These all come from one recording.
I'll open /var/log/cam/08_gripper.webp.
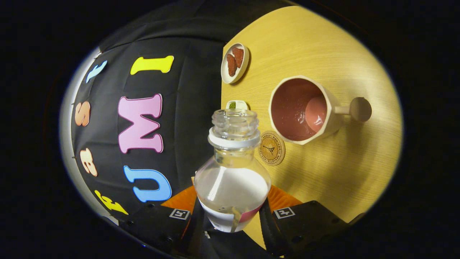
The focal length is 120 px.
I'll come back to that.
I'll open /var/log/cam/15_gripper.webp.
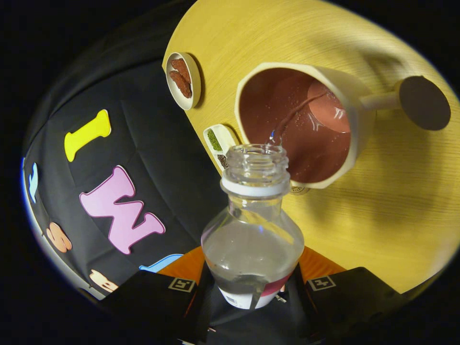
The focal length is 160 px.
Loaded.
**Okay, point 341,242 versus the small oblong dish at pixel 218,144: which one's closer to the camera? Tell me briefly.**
point 341,242

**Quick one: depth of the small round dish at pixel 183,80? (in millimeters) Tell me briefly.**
It's 314 mm away.

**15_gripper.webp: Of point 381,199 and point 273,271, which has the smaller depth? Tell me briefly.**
Point 273,271.

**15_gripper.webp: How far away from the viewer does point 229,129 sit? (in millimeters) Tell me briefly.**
Approximately 314 mm.

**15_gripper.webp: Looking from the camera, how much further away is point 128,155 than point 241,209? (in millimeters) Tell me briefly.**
Point 128,155 is 455 mm farther back.

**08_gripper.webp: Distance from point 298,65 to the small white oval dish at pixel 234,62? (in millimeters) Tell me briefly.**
About 266 mm, straight-line.

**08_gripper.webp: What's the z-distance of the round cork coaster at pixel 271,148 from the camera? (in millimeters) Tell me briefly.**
About 279 mm from the camera.

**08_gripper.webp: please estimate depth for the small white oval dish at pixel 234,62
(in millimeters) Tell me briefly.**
361 mm or so.

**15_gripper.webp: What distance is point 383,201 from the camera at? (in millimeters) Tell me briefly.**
I'd estimate 119 mm.

